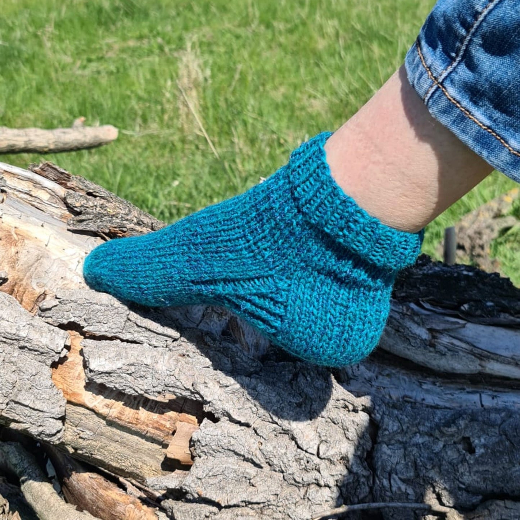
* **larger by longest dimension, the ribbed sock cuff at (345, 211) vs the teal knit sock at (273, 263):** the teal knit sock
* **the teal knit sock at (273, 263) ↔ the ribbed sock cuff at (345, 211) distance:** 0.086 m
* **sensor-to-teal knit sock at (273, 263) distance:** 0.705 m
